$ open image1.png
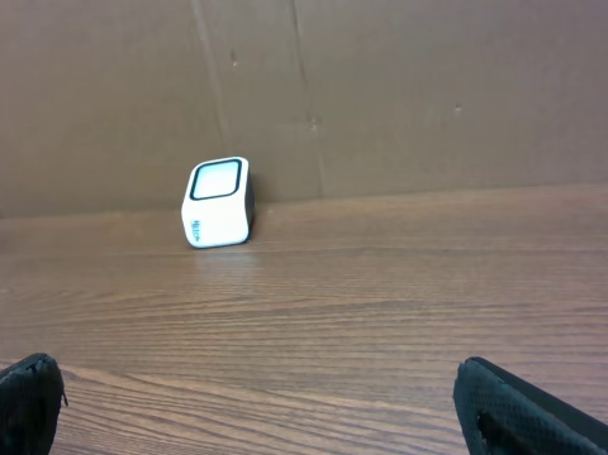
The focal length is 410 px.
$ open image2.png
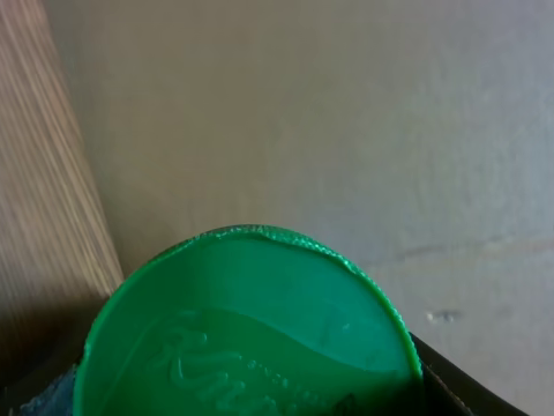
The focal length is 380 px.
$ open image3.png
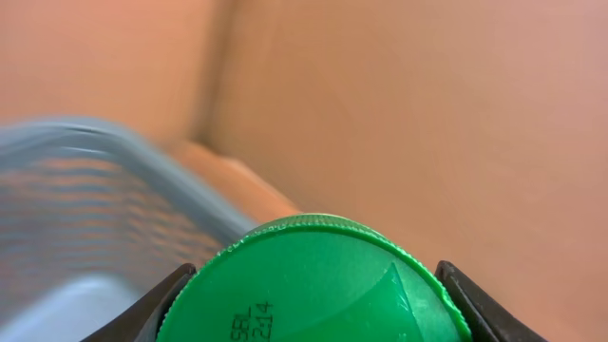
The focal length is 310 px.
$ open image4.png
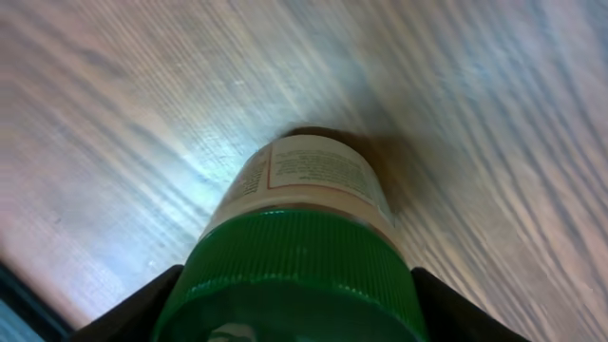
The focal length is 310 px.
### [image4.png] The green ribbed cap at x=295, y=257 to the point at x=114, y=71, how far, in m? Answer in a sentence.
Measured in 3D, the distance from the green ribbed cap at x=295, y=257 to the point at x=114, y=71 is 0.146 m.

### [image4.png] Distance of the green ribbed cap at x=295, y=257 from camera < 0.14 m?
yes

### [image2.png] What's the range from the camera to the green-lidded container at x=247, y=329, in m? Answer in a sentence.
The green-lidded container at x=247, y=329 is at a depth of 0.071 m.

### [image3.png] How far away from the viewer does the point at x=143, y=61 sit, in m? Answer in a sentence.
The point at x=143, y=61 has a depth from the camera of 0.557 m.

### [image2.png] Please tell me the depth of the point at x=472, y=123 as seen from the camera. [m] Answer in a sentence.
Seen from the camera, the point at x=472, y=123 lies at a depth of 0.231 m.

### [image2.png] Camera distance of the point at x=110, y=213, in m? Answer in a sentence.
The point at x=110, y=213 appears at a camera distance of 0.288 m.

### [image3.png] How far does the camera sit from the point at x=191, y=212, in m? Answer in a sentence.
The point at x=191, y=212 has a depth from the camera of 0.292 m.

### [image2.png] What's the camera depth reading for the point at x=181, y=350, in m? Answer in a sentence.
The point at x=181, y=350 lies at roughly 0.069 m from the camera.

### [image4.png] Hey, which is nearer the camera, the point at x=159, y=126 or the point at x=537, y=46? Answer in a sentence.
The nearer to the camera, of the point at x=159, y=126 and the point at x=537, y=46, is the point at x=537, y=46.

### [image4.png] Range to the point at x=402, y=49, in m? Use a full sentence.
The distance between the camera and the point at x=402, y=49 comes out to 0.118 m.

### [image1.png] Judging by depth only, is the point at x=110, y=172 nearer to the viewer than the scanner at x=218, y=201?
no

